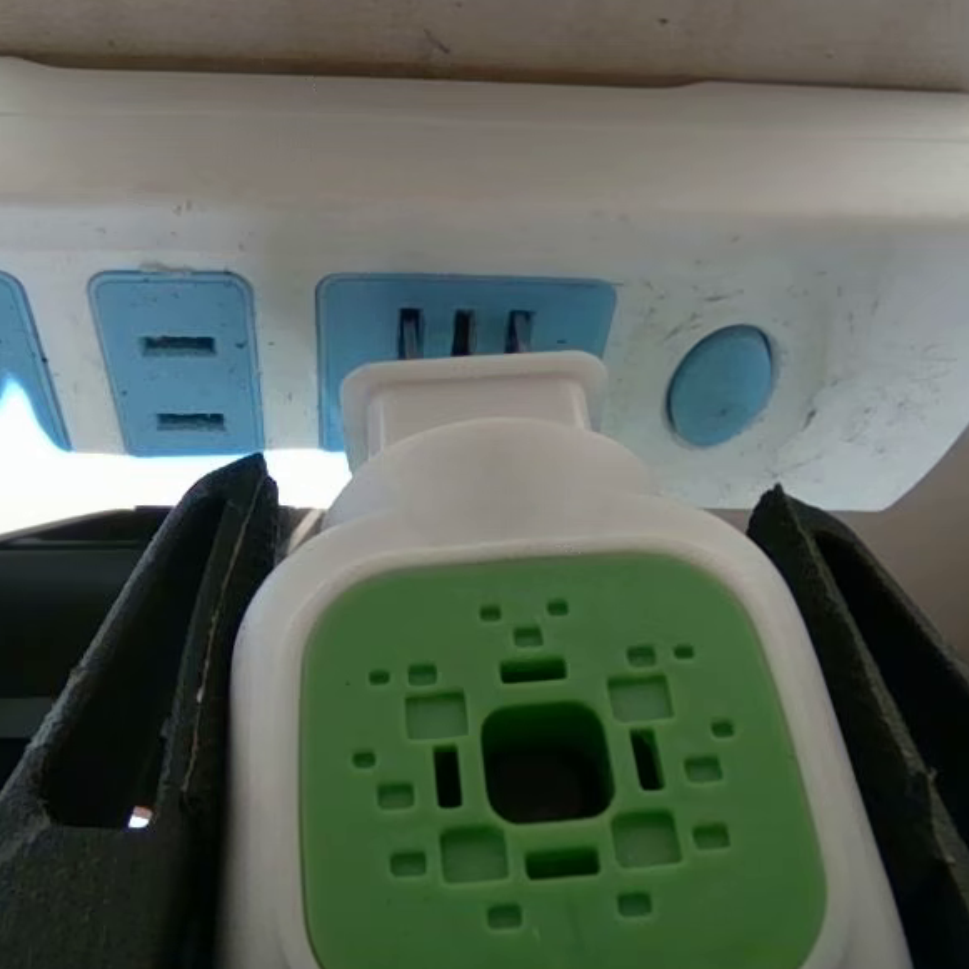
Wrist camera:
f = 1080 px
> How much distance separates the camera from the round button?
174 mm.
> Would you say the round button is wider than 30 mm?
No.
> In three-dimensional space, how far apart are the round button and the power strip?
74 mm.
